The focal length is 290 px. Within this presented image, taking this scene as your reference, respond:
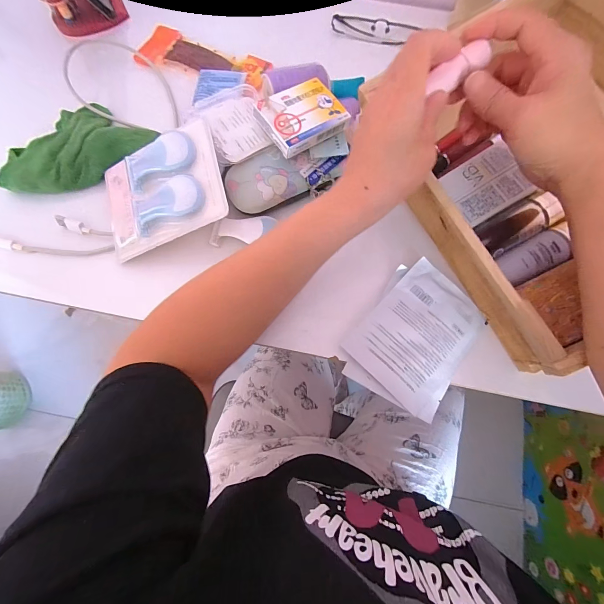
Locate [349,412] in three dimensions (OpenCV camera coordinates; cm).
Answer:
(11.8, 27.3, 72.7)

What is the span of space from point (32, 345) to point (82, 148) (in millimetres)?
937

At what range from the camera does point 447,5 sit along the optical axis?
0.412 metres

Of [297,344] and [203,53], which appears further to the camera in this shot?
[203,53]

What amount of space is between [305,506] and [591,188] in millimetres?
297

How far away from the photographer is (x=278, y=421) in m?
0.473

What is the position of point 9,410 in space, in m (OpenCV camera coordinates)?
(-0.845, 0.314, 0.850)

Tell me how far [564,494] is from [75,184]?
123.1 cm

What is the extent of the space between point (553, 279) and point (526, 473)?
0.955m

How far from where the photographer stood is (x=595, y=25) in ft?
0.955

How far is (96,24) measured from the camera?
407 mm

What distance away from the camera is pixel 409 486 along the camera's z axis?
454mm

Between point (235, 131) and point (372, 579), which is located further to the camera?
point (235, 131)

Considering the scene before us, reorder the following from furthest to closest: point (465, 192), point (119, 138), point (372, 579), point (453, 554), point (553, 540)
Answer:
point (553, 540) > point (119, 138) > point (465, 192) > point (453, 554) > point (372, 579)

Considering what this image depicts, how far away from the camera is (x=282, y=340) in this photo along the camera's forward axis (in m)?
0.288

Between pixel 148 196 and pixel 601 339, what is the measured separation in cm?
38.8

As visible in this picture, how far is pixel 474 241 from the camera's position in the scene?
9.99 inches

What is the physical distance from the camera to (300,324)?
0.960 ft

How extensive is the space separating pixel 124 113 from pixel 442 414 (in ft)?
2.476

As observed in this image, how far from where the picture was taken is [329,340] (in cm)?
29.0

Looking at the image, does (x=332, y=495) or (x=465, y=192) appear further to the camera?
(x=465, y=192)

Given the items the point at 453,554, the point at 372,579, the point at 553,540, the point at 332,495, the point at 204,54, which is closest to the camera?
the point at 372,579

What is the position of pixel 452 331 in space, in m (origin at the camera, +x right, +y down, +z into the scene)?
(0.149, 0.029, 0.291)
